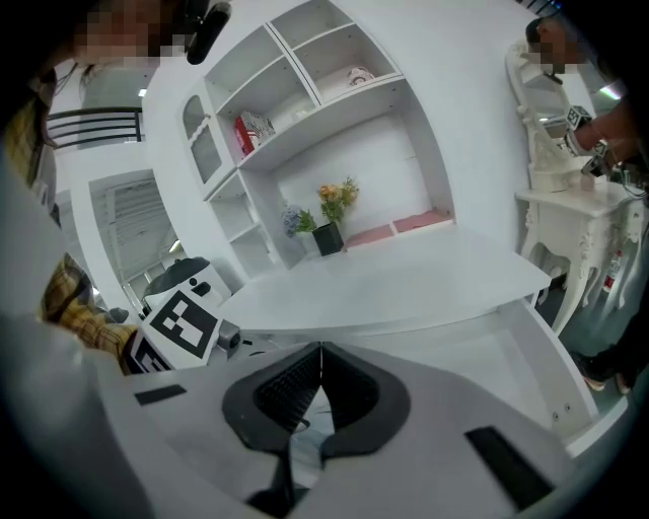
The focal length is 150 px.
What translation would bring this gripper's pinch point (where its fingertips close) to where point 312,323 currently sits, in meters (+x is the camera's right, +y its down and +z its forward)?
(-0.015, 0.060, 0.174)

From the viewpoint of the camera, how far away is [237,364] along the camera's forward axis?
0.069 meters

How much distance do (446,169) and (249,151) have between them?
746mm

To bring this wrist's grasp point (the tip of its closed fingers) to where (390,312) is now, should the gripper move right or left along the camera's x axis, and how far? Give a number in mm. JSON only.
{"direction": "right", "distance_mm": 114}

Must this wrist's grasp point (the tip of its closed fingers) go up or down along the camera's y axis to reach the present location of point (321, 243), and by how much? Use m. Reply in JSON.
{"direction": "up", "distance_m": 0.140}

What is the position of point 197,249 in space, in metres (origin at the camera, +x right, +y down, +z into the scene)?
(-1.192, -0.138, 1.194)

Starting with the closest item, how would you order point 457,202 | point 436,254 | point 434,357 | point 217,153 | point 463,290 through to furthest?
point 463,290 < point 434,357 < point 436,254 < point 457,202 < point 217,153

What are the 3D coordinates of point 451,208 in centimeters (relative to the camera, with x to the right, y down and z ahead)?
(41.7, -18.5, 40.0)

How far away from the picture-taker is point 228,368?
0.206 feet

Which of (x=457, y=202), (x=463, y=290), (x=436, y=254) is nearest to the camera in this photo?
(x=463, y=290)

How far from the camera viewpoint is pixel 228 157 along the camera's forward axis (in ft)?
1.609

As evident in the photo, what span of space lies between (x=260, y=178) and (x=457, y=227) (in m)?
0.808

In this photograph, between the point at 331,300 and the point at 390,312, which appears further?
the point at 331,300

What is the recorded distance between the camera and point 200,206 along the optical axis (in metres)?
0.950

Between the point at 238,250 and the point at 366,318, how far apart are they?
29.33 inches

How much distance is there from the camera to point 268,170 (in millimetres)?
691

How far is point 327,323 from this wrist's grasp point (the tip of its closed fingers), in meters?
0.169

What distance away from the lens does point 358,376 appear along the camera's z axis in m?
0.068

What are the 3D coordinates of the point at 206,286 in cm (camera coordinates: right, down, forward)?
(-77.0, 14.3, 85.2)

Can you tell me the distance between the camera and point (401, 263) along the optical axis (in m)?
0.350

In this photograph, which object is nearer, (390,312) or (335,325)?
(390,312)

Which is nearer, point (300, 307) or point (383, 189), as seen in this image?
point (300, 307)

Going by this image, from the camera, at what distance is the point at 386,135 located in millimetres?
514

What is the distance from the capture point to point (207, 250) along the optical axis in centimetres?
114.5

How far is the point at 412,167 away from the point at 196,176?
3.358ft

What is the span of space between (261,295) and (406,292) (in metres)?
0.469

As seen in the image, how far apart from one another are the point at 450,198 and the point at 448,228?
0.100m
